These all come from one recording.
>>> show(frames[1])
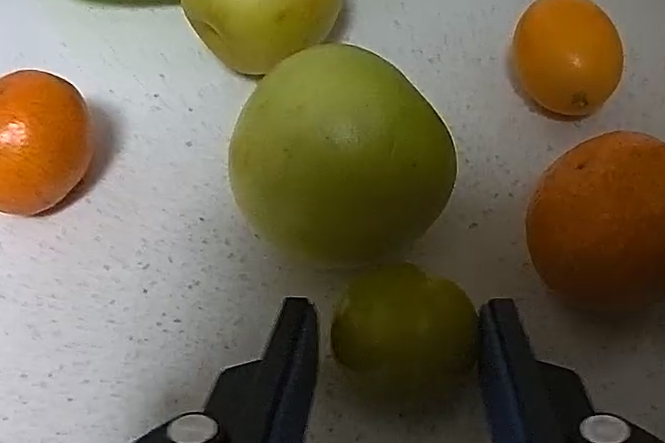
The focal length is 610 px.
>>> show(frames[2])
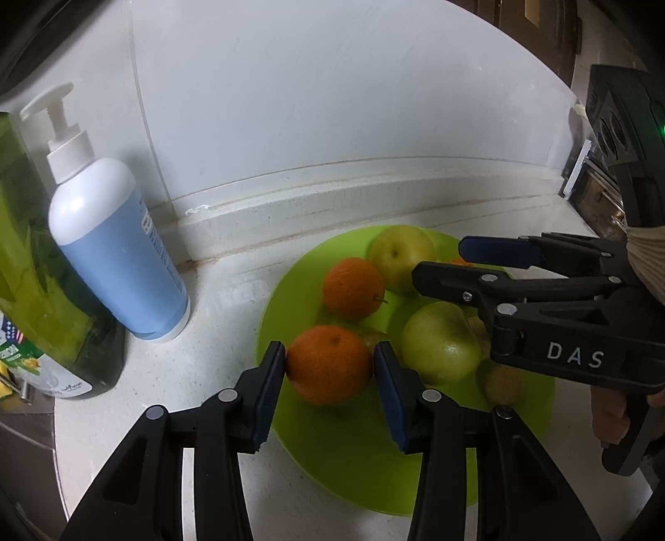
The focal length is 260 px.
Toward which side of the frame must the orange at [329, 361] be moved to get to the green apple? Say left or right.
right
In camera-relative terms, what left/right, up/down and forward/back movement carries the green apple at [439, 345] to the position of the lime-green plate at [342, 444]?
left 2.0 in, down 2.1 in and back 0.2 in
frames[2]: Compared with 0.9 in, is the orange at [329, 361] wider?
yes
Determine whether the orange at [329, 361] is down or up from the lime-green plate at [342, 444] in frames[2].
up
